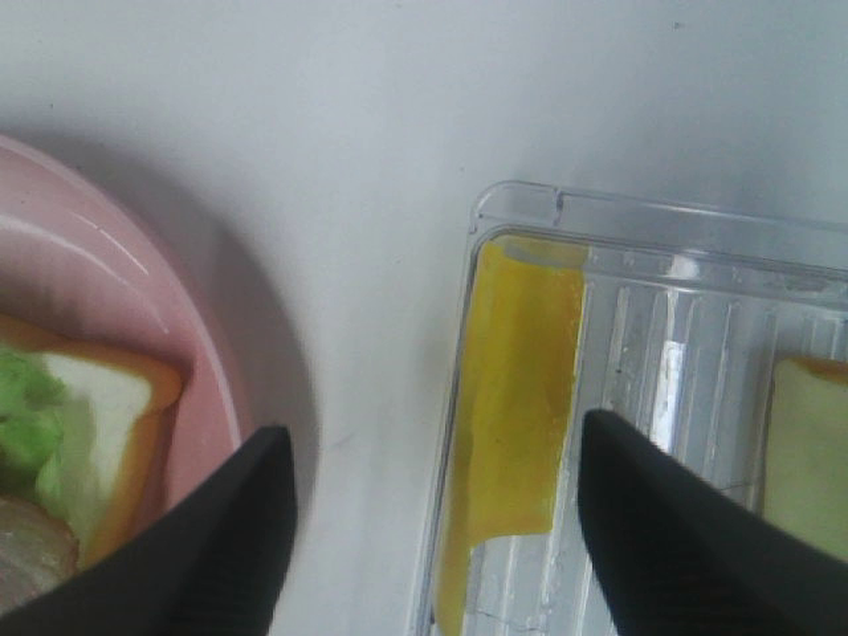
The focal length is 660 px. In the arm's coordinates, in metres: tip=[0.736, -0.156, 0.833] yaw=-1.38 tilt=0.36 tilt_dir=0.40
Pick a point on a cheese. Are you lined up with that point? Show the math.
Cheese: at (510, 384)
Where the gripper would land: (440, 391)
Gap right in the image ≈ 0.020 m
Gap up in the image ≈ 0.004 m
Image right, in the arm's axes = (cos(yaw), sin(yaw)) = (cos(-1.38), sin(-1.38)) = (0.190, -0.982)
Image up, in the arm's axes = (-sin(yaw), cos(yaw)) = (0.982, 0.190)
Move = gap right * image right + gap up * image up = 0.020 * (0.190, -0.982) + 0.004 * (0.982, 0.190) = (0.008, -0.019) m
Target = tip + move = (0.736, -0.156) + (0.008, -0.019) = (0.744, -0.175) m
Length of the move = sqrt(0.008^2 + (-0.019)^2) = 0.021 m
Lined up (within 0.02 m)? 0.021 >= 0.02, so no
